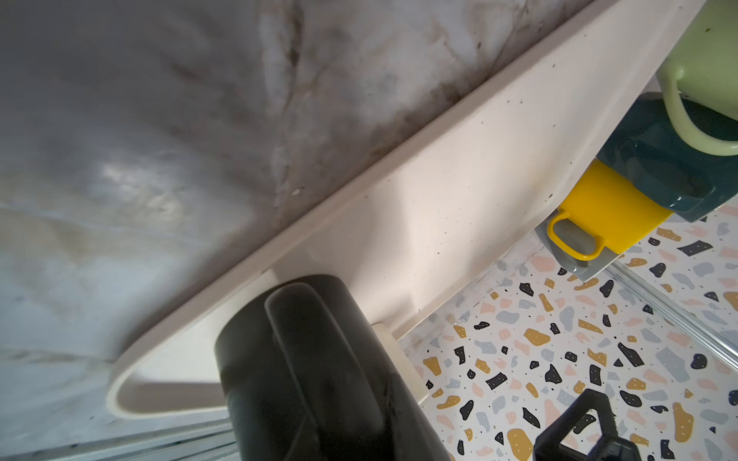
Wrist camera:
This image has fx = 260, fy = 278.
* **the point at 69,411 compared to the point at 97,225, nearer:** The point at 97,225.
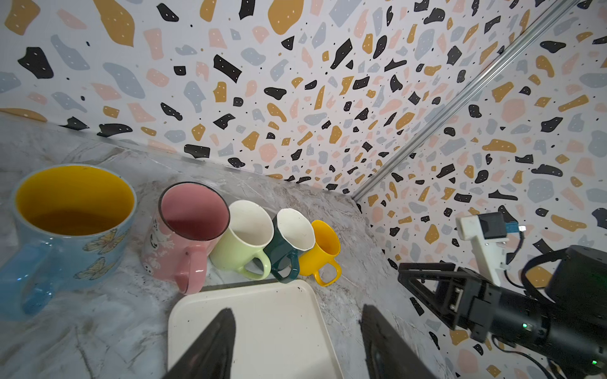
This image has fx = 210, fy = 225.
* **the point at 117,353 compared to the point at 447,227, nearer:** The point at 117,353.
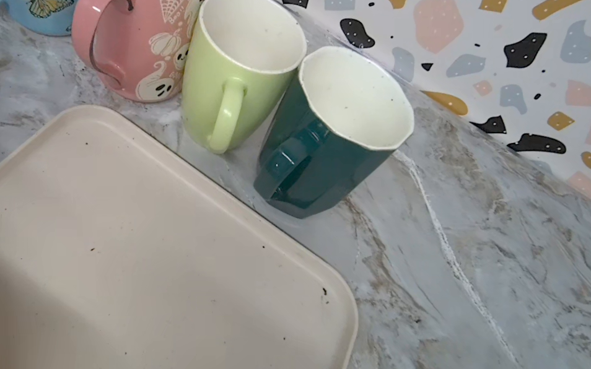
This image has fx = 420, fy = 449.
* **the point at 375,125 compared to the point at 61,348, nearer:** The point at 61,348.
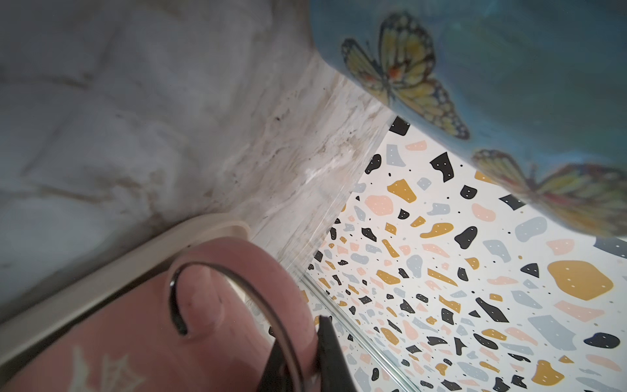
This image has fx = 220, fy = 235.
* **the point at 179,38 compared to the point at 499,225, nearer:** The point at 179,38.
